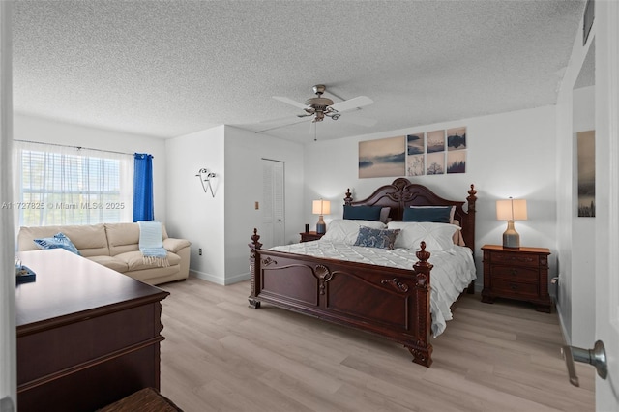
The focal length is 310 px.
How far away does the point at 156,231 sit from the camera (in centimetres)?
515

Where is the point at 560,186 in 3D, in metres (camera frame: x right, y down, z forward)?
(2.63, -0.21, 3.30)

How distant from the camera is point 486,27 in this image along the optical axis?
2.15 metres

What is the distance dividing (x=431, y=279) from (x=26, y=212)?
5251 millimetres

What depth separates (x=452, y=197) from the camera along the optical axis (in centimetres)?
455

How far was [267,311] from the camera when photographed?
3.61 metres

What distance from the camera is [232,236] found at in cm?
488

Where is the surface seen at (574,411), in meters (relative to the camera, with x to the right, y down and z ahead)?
(1.59, 1.24, 1.89)

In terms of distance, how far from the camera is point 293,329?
3.13 meters

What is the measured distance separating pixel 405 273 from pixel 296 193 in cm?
374

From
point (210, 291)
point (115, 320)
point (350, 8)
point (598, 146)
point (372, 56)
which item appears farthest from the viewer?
point (210, 291)

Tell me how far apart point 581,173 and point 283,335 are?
9.22 feet

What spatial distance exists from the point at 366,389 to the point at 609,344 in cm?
185

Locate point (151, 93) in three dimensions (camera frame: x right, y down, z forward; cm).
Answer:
(-169, -121, 337)

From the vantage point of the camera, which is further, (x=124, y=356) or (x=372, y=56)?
(x=372, y=56)

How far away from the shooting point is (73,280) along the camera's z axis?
164 centimetres

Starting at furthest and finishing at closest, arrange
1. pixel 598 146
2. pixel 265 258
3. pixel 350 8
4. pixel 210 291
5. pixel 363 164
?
pixel 363 164 → pixel 210 291 → pixel 265 258 → pixel 350 8 → pixel 598 146

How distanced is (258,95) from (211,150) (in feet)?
6.06

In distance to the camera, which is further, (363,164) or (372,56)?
(363,164)

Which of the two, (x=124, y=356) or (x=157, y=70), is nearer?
(x=124, y=356)

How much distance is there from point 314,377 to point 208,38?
2580mm

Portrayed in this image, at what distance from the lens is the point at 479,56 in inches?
101

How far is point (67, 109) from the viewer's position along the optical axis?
3.94 metres
